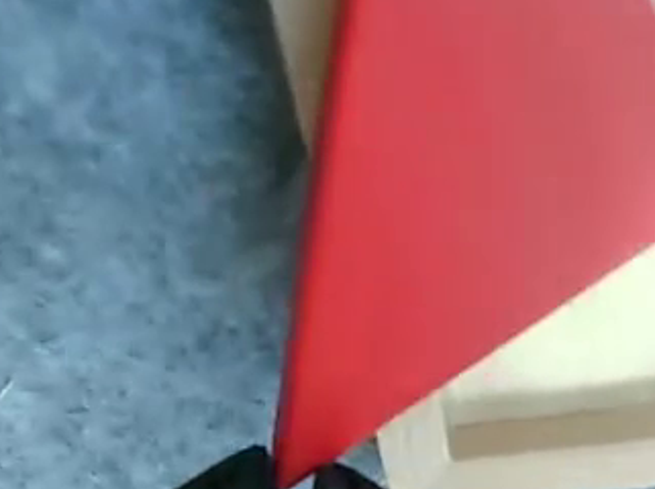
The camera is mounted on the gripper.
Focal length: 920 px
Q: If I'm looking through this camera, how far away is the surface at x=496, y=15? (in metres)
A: The range from the camera to the surface at x=496, y=15 is 0.105 metres.
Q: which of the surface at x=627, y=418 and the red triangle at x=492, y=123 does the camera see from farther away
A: Given the surface at x=627, y=418 and the red triangle at x=492, y=123, the farther one from the lens is the surface at x=627, y=418.
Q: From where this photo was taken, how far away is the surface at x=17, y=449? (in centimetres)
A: From the lens, the surface at x=17, y=449 is about 15.1 centimetres away.
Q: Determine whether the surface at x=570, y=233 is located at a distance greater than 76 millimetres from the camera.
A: yep
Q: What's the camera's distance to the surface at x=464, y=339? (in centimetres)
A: The estimated depth of the surface at x=464, y=339 from the camera is 12.0 centimetres.
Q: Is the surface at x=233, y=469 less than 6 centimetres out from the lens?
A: nope
